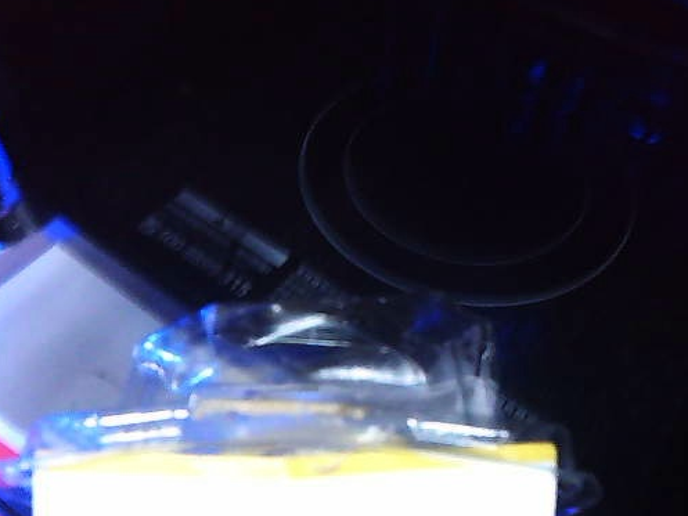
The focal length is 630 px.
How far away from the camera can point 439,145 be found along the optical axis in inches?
12.35

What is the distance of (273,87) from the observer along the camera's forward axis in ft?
1.098

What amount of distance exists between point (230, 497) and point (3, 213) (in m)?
0.256

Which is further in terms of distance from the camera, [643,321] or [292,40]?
[292,40]

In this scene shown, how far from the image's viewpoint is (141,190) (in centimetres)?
28.6

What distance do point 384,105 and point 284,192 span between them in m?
0.082

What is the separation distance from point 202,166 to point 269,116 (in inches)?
1.83

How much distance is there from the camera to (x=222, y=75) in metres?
0.337

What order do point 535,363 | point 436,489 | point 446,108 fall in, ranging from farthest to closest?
point 446,108 > point 535,363 > point 436,489

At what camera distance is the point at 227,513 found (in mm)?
75

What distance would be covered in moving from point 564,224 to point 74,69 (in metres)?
0.231

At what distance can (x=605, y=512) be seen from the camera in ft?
0.671

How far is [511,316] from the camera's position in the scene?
0.827 ft

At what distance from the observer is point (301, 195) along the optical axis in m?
0.289

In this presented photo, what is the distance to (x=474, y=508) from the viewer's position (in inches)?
2.98

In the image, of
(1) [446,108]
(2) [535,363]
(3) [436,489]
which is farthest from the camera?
(1) [446,108]

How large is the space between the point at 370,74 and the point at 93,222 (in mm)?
166

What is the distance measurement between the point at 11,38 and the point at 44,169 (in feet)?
0.192

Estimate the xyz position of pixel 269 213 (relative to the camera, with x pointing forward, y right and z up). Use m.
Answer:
(0.281, -0.033, 0.020)

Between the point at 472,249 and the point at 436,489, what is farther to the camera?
the point at 472,249

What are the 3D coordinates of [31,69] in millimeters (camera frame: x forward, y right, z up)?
(269, -129, 78)

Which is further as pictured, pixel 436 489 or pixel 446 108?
pixel 446 108

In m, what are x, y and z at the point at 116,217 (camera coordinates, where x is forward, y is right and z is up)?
(0.277, -0.098, 0.017)
